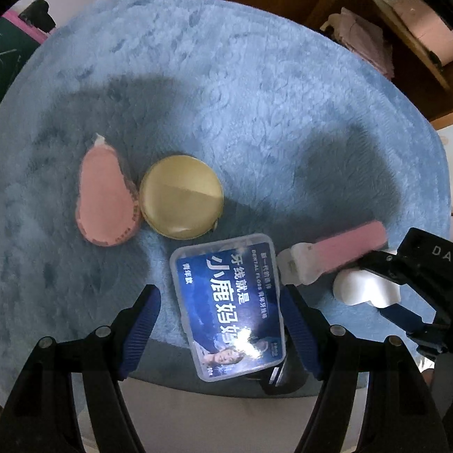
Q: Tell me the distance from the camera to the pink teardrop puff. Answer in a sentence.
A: The camera is 0.118 metres from the pink teardrop puff.
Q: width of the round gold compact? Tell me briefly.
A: Probably around 0.051 metres.
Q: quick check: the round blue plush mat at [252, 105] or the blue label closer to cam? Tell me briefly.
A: The blue label.
